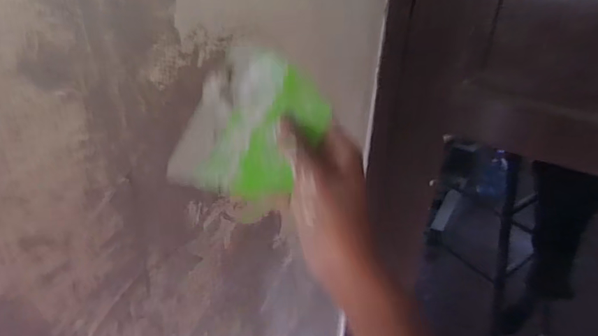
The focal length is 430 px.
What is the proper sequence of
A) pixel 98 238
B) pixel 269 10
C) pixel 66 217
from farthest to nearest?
pixel 269 10, pixel 98 238, pixel 66 217

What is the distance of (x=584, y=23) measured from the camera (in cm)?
73.6

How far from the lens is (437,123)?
881mm

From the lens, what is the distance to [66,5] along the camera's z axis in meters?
0.301

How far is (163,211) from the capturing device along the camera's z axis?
46.3cm

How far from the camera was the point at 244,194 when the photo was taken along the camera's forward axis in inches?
12.99

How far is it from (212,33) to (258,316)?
1.672 ft

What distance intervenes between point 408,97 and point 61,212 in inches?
27.46

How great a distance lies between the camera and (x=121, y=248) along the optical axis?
423 millimetres

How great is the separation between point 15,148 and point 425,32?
0.700 metres

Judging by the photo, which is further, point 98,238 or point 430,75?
point 430,75

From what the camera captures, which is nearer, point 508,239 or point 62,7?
point 62,7

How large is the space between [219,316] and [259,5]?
1.448ft

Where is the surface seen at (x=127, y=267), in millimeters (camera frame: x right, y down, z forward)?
(-175, 102, 441)

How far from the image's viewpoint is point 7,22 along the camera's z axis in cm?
27.2

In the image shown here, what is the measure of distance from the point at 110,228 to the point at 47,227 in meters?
0.065

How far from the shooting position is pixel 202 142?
34.4 cm

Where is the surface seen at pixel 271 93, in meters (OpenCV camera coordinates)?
(-0.021, -0.058, 0.336)

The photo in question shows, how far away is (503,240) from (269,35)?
1.716 metres

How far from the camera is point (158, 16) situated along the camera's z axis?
0.374m

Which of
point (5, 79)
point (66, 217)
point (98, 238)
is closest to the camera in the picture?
point (5, 79)

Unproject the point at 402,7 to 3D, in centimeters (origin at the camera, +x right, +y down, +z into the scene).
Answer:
(19.0, -29.7, 79.6)
